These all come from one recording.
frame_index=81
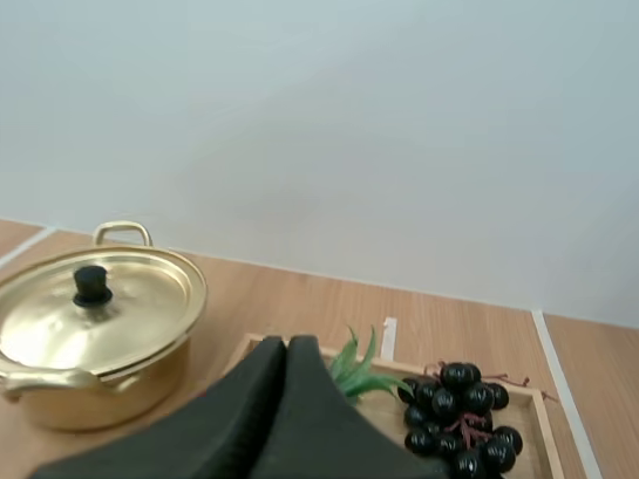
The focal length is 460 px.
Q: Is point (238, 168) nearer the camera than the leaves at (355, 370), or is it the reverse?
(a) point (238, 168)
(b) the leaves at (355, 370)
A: (b)
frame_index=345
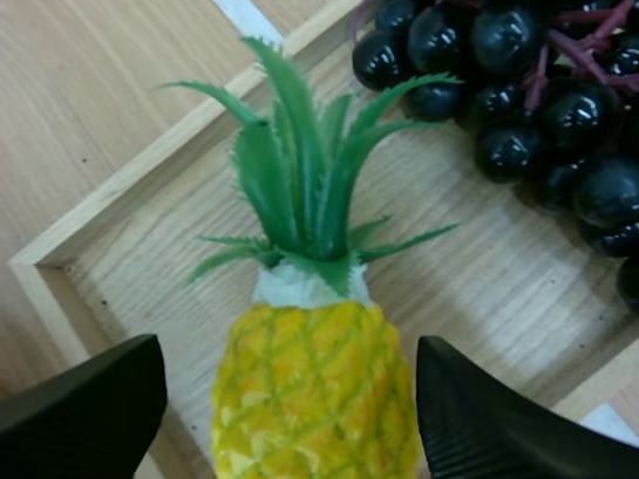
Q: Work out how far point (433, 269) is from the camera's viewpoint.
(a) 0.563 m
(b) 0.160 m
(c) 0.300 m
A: (b)
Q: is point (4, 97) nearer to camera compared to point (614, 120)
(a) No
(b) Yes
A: (a)
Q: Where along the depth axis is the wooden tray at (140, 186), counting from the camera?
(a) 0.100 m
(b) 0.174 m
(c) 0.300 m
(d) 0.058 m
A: (b)
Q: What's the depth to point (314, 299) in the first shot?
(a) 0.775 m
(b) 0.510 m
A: (b)
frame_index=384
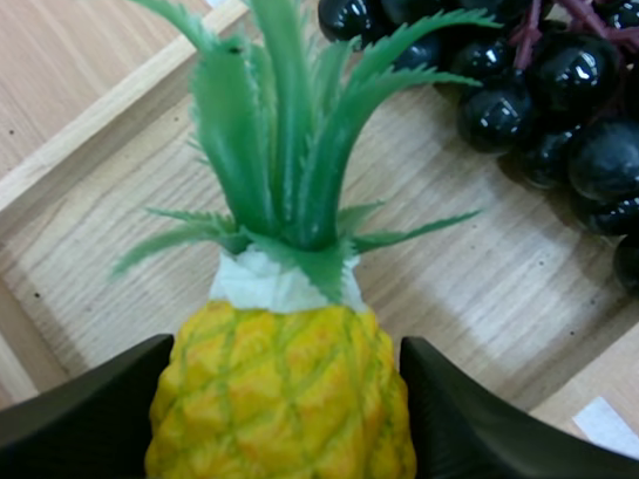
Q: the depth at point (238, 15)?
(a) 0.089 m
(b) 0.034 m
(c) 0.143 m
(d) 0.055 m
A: (c)
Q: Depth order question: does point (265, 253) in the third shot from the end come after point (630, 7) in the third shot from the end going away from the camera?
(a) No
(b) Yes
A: (b)
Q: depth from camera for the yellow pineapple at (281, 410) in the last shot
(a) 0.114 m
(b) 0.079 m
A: (b)
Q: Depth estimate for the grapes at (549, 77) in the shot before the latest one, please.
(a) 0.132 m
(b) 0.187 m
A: (a)
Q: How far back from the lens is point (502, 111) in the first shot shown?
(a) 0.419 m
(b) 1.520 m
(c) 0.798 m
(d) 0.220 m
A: (a)
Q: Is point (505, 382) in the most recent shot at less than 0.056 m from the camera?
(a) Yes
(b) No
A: (b)
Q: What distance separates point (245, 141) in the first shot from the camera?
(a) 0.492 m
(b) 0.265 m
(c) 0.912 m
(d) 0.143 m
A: (a)
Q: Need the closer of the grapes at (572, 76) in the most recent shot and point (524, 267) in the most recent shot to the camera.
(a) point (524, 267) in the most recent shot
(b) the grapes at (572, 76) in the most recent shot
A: (b)
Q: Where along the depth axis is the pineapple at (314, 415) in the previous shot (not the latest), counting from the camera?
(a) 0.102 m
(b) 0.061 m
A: (a)
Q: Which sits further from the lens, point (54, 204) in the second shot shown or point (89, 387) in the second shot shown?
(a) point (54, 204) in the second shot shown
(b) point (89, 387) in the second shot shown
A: (a)
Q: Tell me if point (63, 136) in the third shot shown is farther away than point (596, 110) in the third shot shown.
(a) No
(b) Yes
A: (b)
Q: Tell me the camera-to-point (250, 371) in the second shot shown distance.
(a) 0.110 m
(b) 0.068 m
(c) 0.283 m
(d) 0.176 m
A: (a)
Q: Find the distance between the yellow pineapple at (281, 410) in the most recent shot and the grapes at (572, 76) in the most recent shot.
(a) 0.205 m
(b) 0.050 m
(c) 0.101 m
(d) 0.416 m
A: (c)
